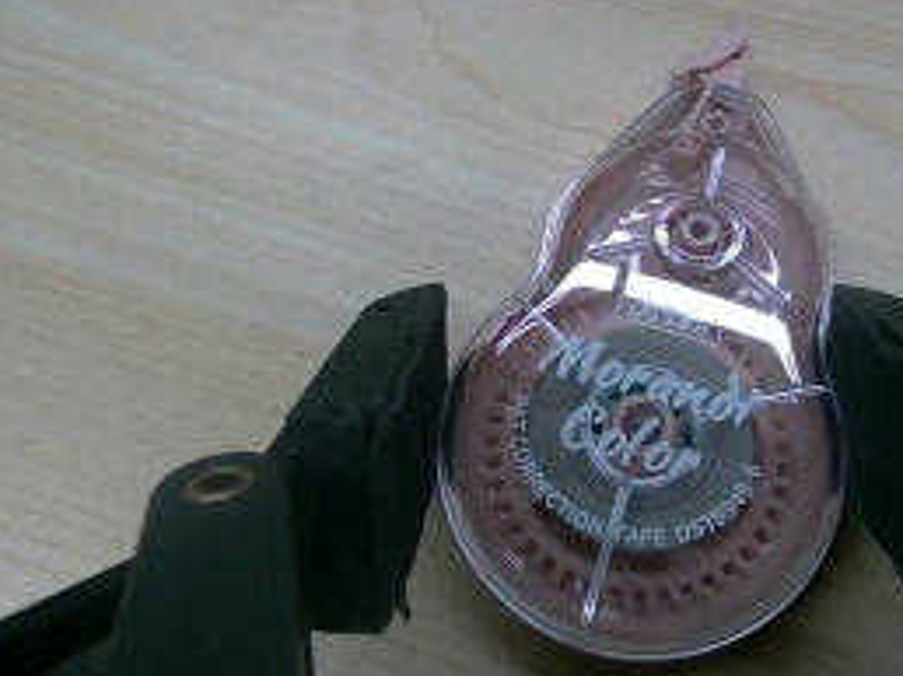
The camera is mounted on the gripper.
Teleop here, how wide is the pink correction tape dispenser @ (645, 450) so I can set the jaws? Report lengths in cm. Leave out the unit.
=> 4.1
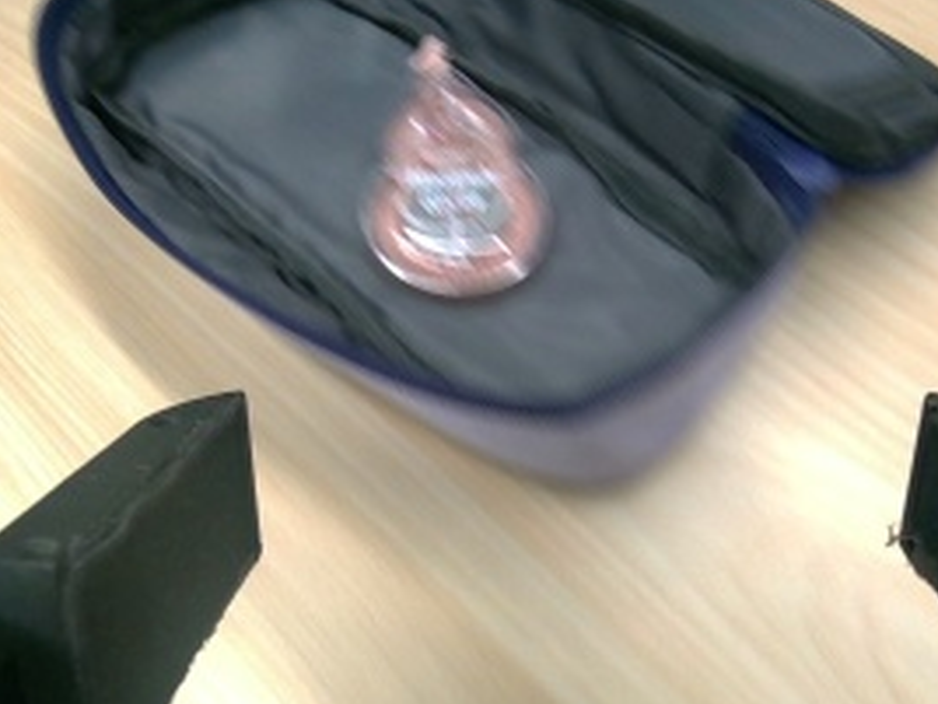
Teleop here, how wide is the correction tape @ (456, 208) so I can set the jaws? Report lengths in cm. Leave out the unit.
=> 5.1
